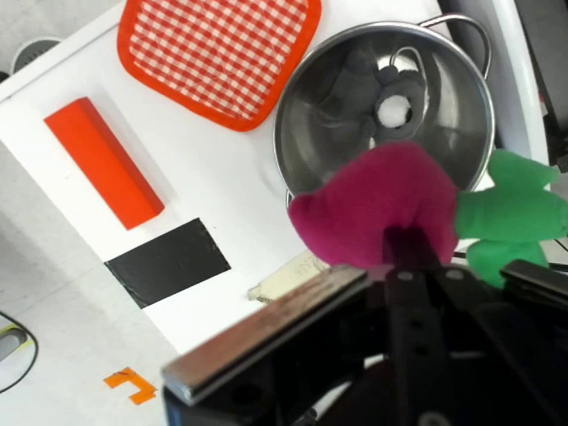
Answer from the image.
The red block near <105, 165> width? Reply in plain English.
Answer: The width across the red block near <105, 165> works out to 3.2 centimeters.
camera to the checked pot holder near <223, 57> distance pls
Reply in plain English.
Answer: Along the camera's viewing axis, the checked pot holder near <223, 57> is 28.2 centimeters out.
What is the distance between the camera and the green leaves near <513, 213>? Reply in plain English.
Answer: The green leaves near <513, 213> has a depth from the camera of 16.4 centimeters.
